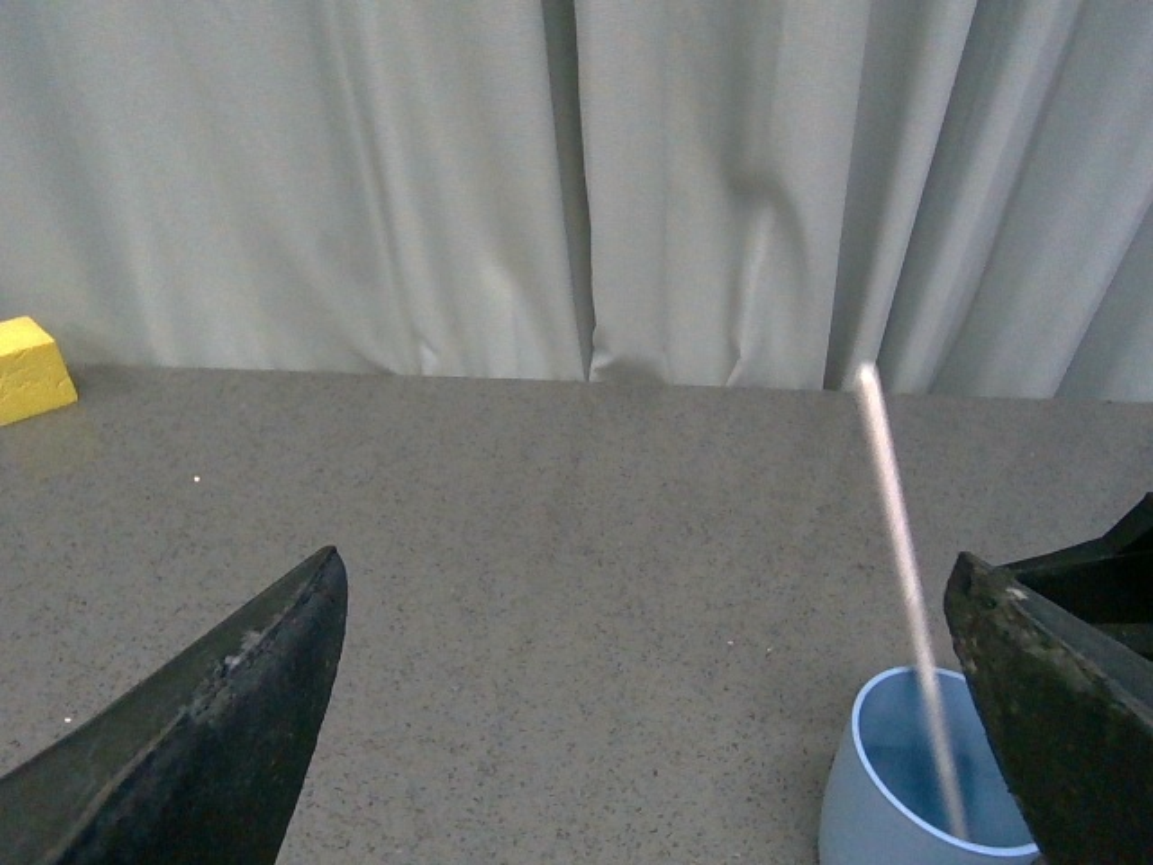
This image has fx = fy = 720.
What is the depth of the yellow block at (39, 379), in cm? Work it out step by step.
Actual size: about 7.3 cm
Edge pixels: (39, 327), (39, 413)
Size in pixels = 413 - 327 = 86 px
Distance from the camera = focal length * actual size / size in pixels = 720 * 7.3 / 86 = 61.1 cm
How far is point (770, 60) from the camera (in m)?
0.53
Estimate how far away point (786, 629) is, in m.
0.45
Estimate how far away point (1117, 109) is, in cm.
57.3
